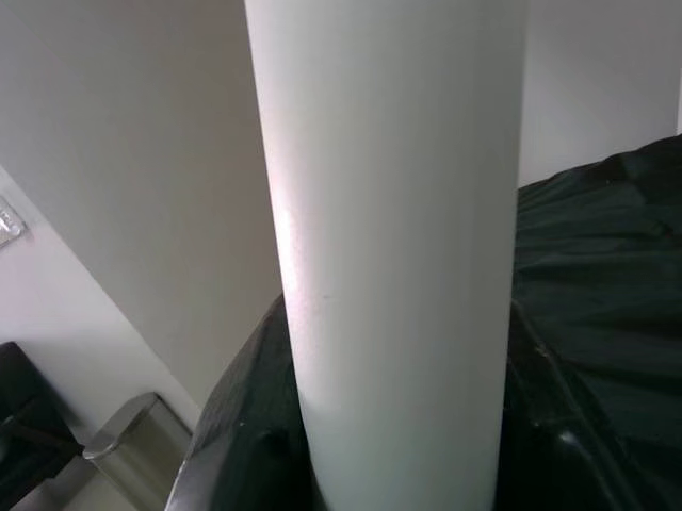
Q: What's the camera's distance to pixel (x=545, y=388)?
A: ~6.1 cm.
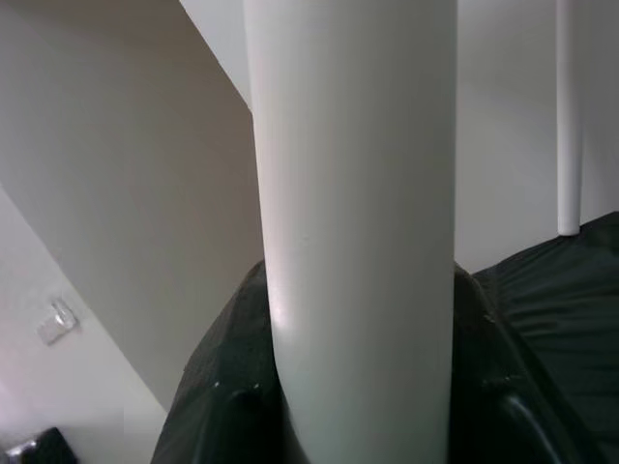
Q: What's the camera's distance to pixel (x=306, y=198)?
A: ~5.7 cm.
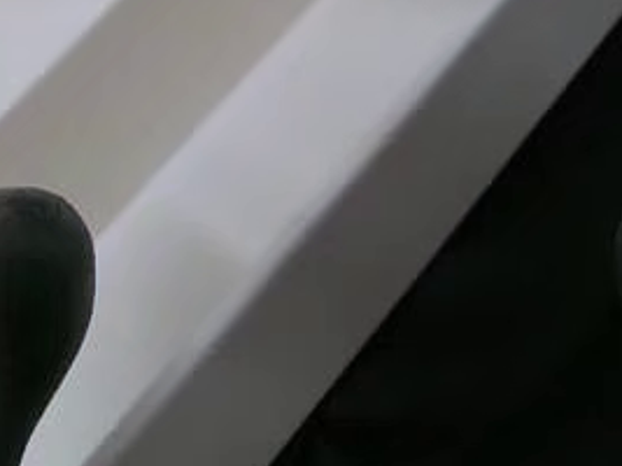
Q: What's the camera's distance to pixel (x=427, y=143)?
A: ~12.8 cm.
